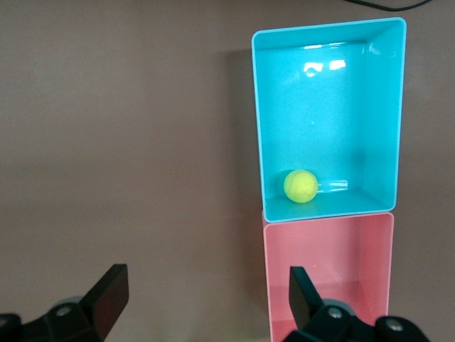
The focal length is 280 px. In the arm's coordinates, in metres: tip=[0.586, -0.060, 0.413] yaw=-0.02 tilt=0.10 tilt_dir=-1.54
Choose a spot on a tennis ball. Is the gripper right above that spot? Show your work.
Tennis ball: pixel (301, 182)
Spot straight below the gripper: (220, 158)
Error right in the picture: about 0.155 m
Error up in the picture: about -0.041 m
Picture right, in the arm's axes = (cos(yaw), sin(yaw)) = (cos(-0.02), sin(-0.02)) = (1.000, -0.020)
Picture up, in the arm's axes = (-sin(yaw), cos(yaw)) = (0.020, 1.000)
Move = error right * picture right + error up * picture up = 0.155 * (1.000, -0.020) + (-0.041) * (0.020, 1.000) = (0.154, -0.044) m
Target = tip + move = (0.586, -0.060) + (0.154, -0.044) = (0.740, -0.104) m
Distance to move = sqrt(0.154^2 + (-0.044)^2) = 0.160 m
Lined up (within 0.02 m)? 0.160 >= 0.02, so no
